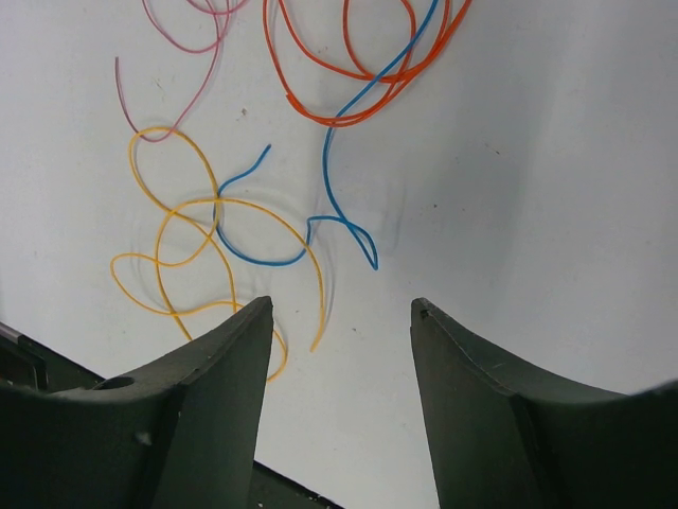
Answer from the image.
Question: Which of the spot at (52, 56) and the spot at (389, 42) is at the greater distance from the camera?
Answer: spot at (52, 56)

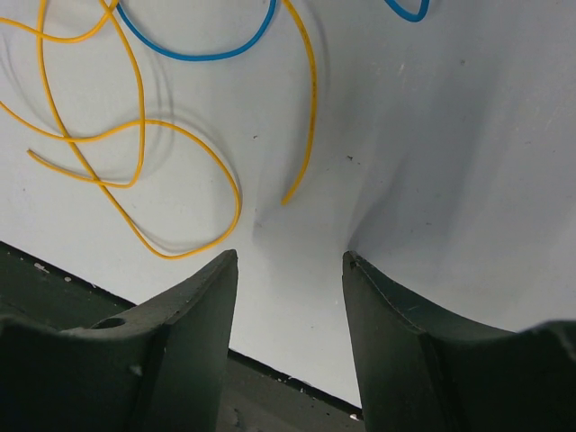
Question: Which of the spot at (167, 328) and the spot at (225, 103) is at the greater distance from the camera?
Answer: spot at (225, 103)

